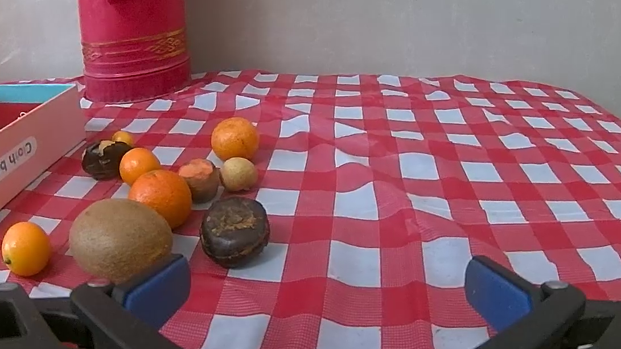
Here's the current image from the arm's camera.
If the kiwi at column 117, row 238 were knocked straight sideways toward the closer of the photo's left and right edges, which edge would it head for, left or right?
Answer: left
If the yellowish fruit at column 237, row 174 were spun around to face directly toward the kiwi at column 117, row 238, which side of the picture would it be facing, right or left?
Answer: left
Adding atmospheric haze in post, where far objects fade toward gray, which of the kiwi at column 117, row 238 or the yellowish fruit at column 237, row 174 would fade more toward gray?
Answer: the yellowish fruit
